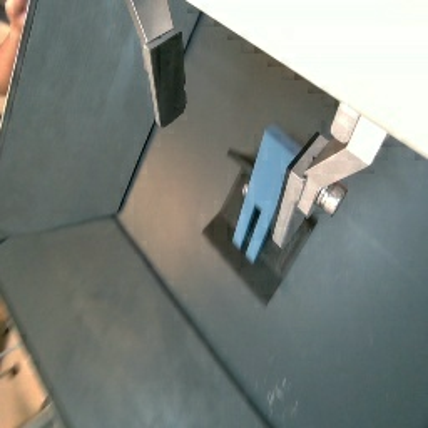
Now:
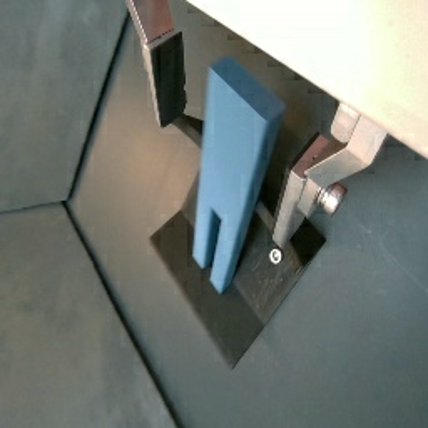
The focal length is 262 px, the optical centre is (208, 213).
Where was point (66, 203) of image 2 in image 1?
[115, 216]
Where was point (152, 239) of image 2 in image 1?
[205, 232]
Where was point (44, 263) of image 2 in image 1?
[103, 262]
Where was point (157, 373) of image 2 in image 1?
[201, 333]
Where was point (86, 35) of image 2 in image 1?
[143, 93]
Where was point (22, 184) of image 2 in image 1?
[82, 203]
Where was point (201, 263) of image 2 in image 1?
[239, 245]
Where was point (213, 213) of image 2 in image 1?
[255, 207]
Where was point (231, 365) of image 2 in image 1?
[264, 304]
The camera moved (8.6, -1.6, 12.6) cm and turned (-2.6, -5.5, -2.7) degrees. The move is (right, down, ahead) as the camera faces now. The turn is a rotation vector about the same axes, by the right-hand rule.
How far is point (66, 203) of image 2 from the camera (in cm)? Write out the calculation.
In image 1: (115, 216)
Lens distortion: small
Corrected for the turn = (115, 216) rotated by (2.6, 5.5, 2.7) degrees = (143, 201)
Shift in x = 143 - 66 = 77 px
Pixels from centre = 143 - 208 = -65 px
Depth = (focal length × move right - pixels from centre × move ahead) / shift = (262 × 8.6 - (-65) × 12.6) / 77 = (2253.2 - (-819)) / 77 = 3072.2 / 77 = 39.9 cm
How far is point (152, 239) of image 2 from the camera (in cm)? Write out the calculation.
In image 1: (205, 232)
Lens distortion: small, but non-square pixels can throw off triangulation
Estimated depth ≈ 25.9 cm
